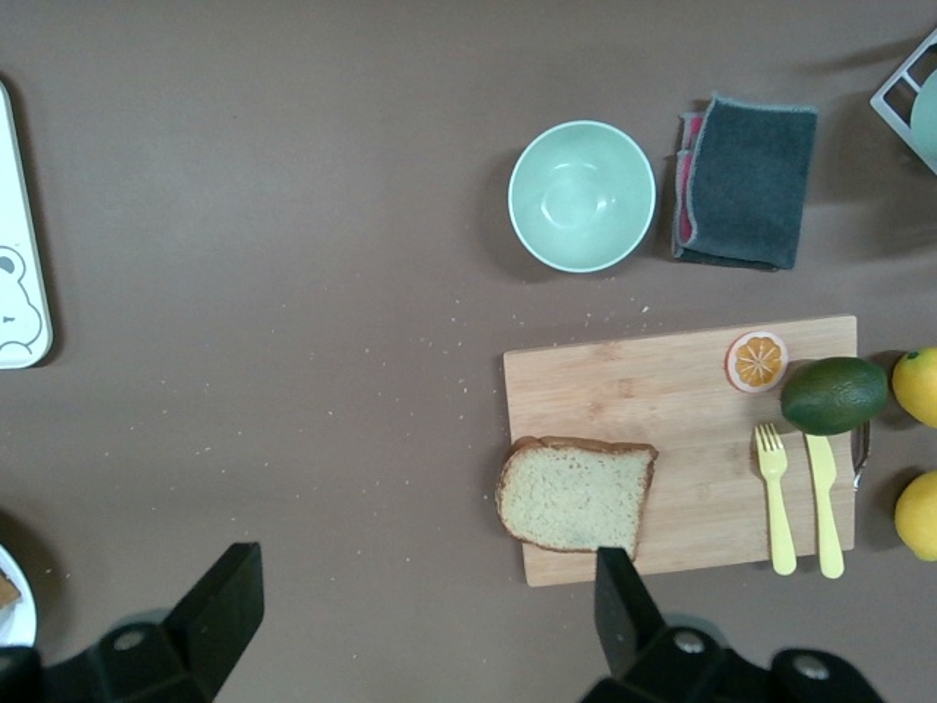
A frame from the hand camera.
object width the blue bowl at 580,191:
0.119 m
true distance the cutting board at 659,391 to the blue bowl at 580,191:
0.199 m
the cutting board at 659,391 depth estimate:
0.531 m
